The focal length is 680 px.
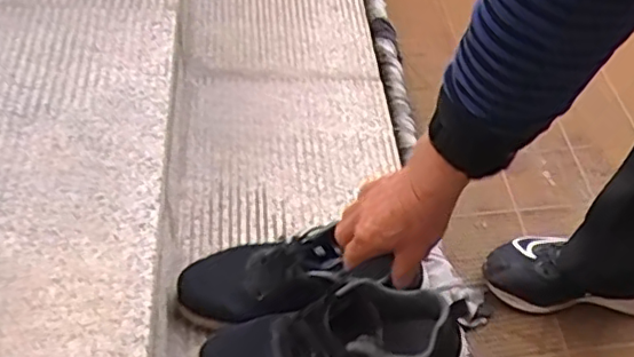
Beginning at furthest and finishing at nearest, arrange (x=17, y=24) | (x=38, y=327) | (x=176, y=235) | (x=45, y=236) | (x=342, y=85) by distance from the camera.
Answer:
(x=342, y=85) → (x=17, y=24) → (x=176, y=235) → (x=45, y=236) → (x=38, y=327)

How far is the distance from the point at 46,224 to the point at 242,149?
29.4 centimetres

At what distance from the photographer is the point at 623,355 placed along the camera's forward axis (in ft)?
2.845

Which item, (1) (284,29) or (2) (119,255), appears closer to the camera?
(2) (119,255)

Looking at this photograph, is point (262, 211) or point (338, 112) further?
point (338, 112)

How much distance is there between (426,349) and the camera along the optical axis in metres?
0.645

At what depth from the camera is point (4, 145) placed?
774mm

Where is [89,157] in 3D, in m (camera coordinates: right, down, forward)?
(-0.239, -0.022, 0.765)

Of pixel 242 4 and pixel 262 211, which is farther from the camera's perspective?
pixel 242 4

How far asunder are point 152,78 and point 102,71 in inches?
2.49

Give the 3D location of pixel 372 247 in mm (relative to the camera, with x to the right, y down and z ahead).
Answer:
(53, 65, 636)

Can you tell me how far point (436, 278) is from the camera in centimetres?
91.4

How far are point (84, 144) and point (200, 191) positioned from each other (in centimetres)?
15.4

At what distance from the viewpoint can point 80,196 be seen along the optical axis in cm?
72.9

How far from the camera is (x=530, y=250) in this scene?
921 mm

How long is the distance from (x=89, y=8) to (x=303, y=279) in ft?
1.614

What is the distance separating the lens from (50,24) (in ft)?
3.055

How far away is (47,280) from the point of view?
0.659 meters

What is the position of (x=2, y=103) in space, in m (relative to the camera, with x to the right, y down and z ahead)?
(-0.349, -0.084, 0.823)

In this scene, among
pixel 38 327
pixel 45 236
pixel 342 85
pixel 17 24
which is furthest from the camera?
pixel 342 85

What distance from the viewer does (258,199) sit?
0.883 metres

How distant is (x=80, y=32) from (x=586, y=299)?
2.481 feet

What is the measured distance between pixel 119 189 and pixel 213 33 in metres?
0.440
